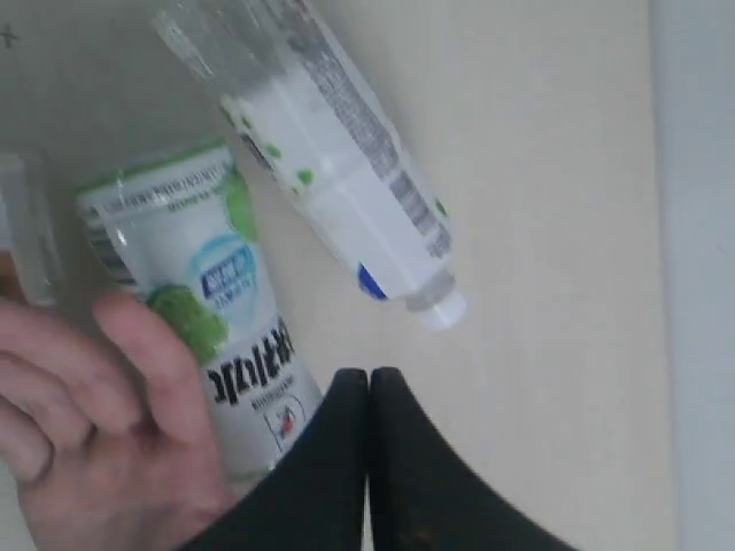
foreground pick, the green-dot-label bottle seen at (334, 161) vs the spot at pixel (603, 279)	the green-dot-label bottle seen at (334, 161)
depth of the spot at pixel (448, 71)	334 mm
line length the green-dot-label bottle seen at (334, 161) to the spot at pixel (115, 209)	91 mm
the spot at pixel (291, 21) depth from viewpoint	232 mm
